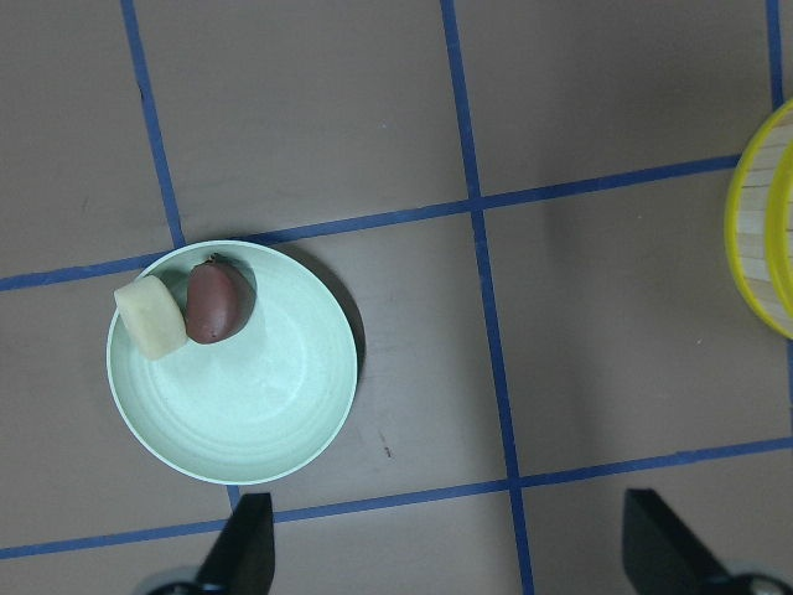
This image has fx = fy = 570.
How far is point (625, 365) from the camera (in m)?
0.48
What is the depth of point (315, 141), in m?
0.46
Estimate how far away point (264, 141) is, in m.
0.46
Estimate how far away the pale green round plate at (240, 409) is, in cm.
48.1
